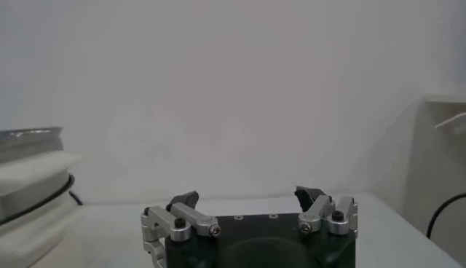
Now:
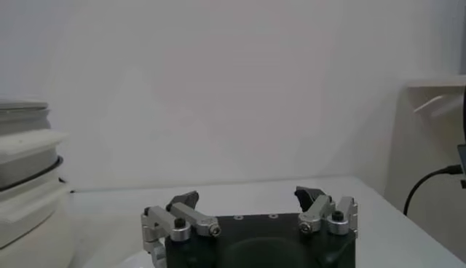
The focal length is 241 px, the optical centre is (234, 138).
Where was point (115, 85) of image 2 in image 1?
[126, 98]
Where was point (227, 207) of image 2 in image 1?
hidden
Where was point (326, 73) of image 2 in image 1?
[342, 87]
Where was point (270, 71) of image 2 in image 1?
[284, 84]
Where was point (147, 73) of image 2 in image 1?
[158, 86]
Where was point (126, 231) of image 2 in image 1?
[136, 251]
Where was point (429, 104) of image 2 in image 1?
[451, 120]
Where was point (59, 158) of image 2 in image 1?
[70, 177]
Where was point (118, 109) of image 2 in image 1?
[128, 122]
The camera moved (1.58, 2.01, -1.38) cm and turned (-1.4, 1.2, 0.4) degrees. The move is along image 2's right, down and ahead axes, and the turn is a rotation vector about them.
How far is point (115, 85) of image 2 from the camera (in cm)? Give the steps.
Match in image 1: (126, 98)
Lens distortion: small
Corrected for the turn = (126, 98) rotated by (1.4, -1.2, -0.4) degrees = (119, 92)
Disparity in y = 92 - 85 = 7 px, too small to triangulate
Depth by eye ≈ 57.2 cm
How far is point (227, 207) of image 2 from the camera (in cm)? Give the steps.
Match in image 1: hidden, so can't triangulate
Depth by eye ≈ 47.7 cm
